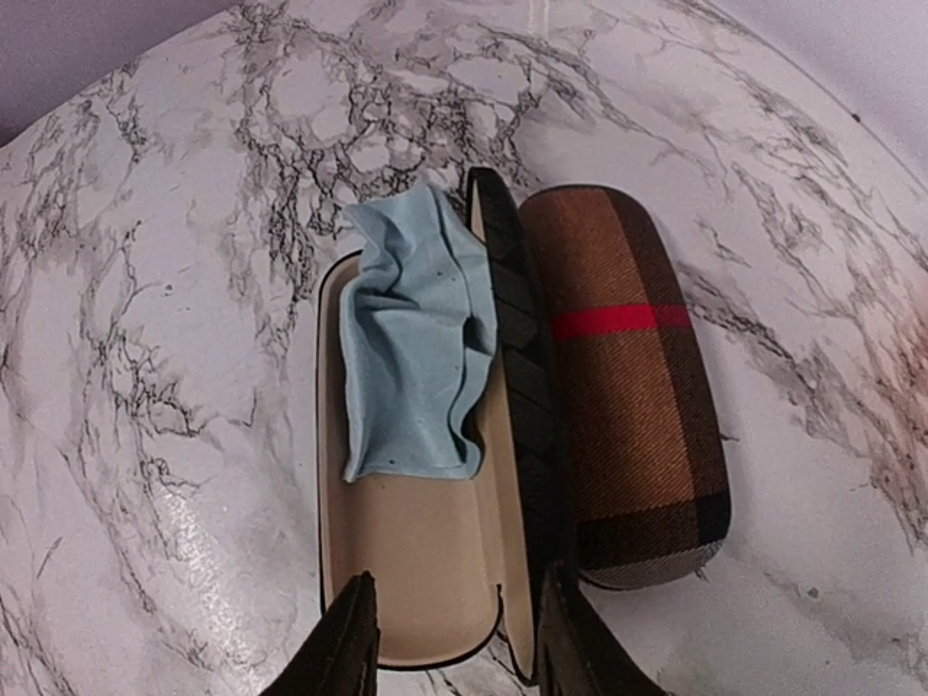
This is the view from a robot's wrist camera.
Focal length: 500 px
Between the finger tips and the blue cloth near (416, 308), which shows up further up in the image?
the blue cloth near (416, 308)
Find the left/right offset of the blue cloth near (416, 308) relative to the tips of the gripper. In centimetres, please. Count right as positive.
-1.4
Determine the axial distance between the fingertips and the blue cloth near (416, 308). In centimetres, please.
12.1
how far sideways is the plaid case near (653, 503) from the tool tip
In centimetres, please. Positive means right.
6.1
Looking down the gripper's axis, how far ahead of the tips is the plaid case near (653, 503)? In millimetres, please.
43
